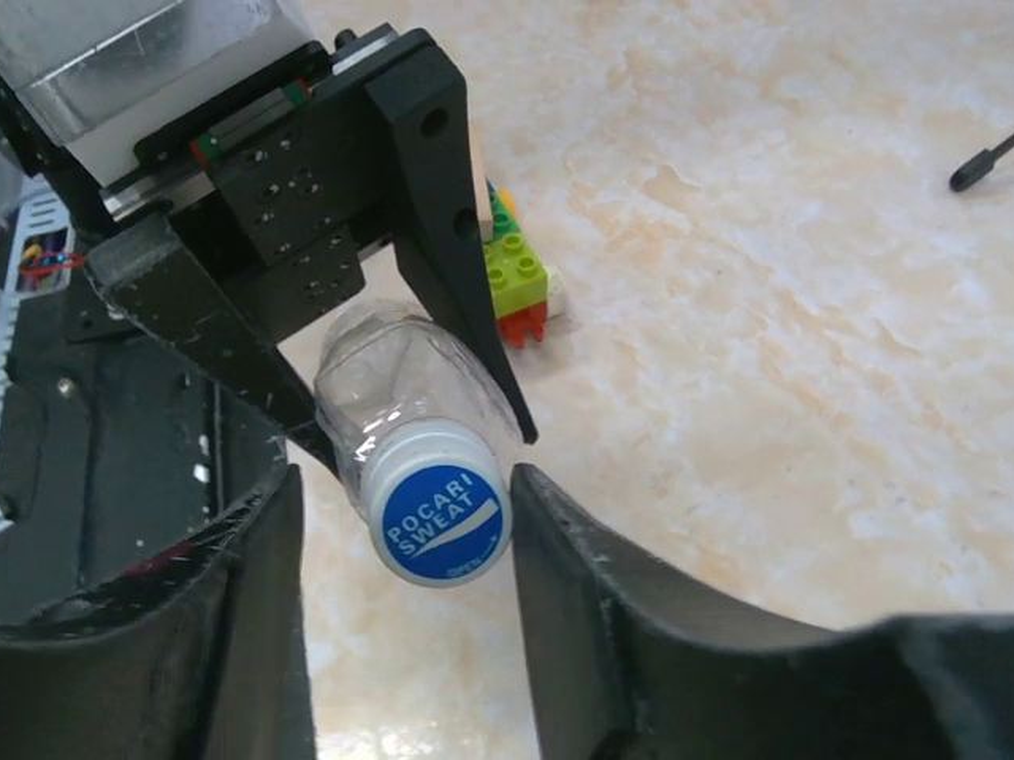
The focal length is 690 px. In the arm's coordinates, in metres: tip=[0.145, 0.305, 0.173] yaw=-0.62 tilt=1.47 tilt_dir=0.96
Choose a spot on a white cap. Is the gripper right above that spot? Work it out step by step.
White cap: pixel (433, 482)
Spot straight below the gripper: (408, 479)
Error right in the image ≈ 0.007 m
Error up in the image ≈ -0.006 m
Image right, in the arm's axes = (cos(yaw), sin(yaw)) = (cos(-0.62), sin(-0.62)) = (0.814, -0.581)
Image up, in the arm's axes = (-sin(yaw), cos(yaw)) = (0.581, 0.814)
Move = error right × image right + error up × image up = 0.007 × (0.814, -0.581) + (-0.006) × (0.581, 0.814) = (0.002, -0.009) m
Target = tip + move = (0.145, 0.305) + (0.002, -0.009) = (0.147, 0.296) m
Length of the move = √(0.002² + (-0.009)²) = 0.009 m
Lined up (within 0.02 m)? 0.009 < 0.02, so yes
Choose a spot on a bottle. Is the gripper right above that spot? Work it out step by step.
Bottle: pixel (419, 423)
Spot straight below the gripper: (408, 479)
Error right in the image ≈ 0.002 m
Error up in the image ≈ 0.014 m
Image right, in the arm's axes = (cos(yaw), sin(yaw)) = (cos(-0.62), sin(-0.62)) = (0.814, -0.581)
Image up, in the arm's axes = (-sin(yaw), cos(yaw)) = (0.581, 0.814)
Move = error right × image right + error up × image up = 0.002 × (0.814, -0.581) + 0.014 × (0.581, 0.814) = (0.010, 0.010) m
Target = tip + move = (0.145, 0.305) + (0.010, 0.010) = (0.155, 0.315) m
Length of the move = √(0.010² + 0.010²) = 0.014 m
Lined up (within 0.02 m)? 0.014 < 0.02, so yes
